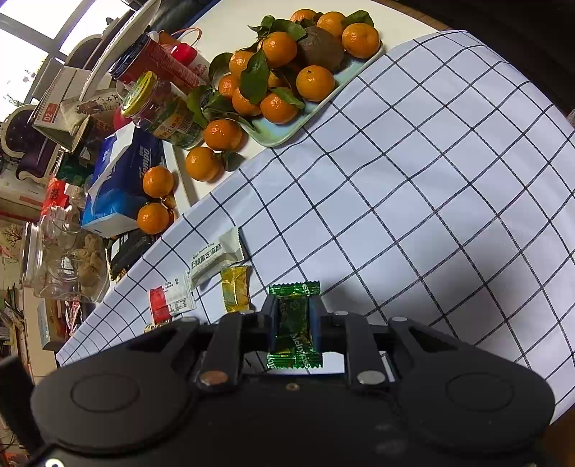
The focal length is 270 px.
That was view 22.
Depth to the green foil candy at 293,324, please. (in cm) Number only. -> 13.2
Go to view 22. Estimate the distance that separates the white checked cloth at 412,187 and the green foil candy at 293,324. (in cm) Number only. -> 14.8
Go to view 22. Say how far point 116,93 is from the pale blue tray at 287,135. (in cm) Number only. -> 48.0
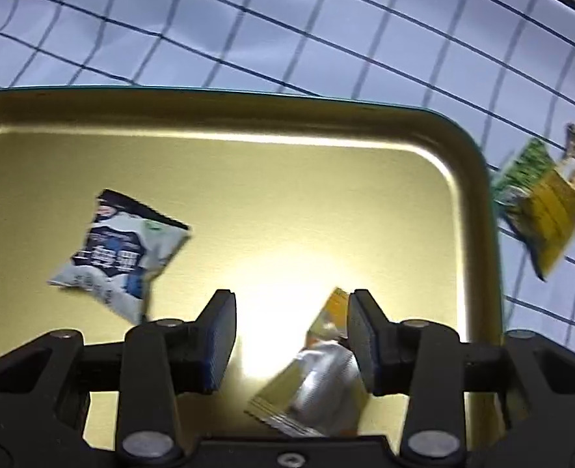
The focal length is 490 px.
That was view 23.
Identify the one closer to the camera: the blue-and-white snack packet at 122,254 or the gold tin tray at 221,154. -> blue-and-white snack packet
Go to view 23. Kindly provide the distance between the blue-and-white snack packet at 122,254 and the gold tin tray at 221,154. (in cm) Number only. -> 7.7
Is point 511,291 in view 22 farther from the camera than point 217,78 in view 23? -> Nope.
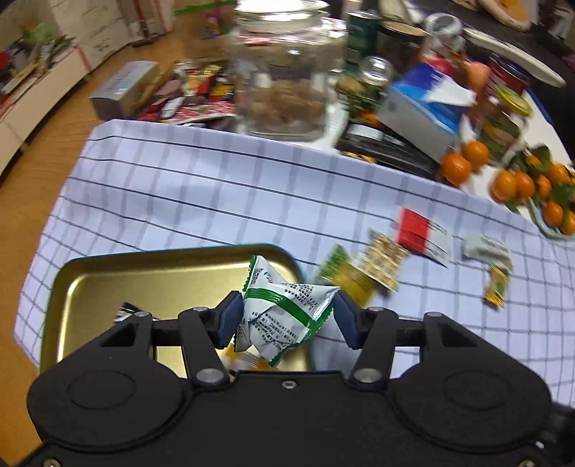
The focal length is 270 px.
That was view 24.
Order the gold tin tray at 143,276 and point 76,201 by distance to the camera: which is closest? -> gold tin tray at 143,276
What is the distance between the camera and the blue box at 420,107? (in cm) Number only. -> 25.9
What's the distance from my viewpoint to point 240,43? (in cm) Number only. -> 23.9
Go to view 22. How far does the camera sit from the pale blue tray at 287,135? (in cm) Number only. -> 26.1
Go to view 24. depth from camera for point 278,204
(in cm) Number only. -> 29.4
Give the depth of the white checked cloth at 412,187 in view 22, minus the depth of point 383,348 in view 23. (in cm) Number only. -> 9.8
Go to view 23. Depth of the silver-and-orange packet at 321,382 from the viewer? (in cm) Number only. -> 20.6
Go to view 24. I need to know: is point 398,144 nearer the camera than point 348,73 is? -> Yep.
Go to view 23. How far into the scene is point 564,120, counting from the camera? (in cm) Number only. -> 27.0
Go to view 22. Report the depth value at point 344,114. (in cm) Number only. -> 24.7
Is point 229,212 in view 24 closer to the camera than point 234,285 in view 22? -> Nope.
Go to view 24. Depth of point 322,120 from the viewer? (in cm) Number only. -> 34.1
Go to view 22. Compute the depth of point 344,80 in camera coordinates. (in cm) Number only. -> 25.0
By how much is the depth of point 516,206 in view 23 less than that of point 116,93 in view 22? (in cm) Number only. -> 20.4
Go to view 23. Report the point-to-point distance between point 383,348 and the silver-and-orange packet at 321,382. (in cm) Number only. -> 10.9
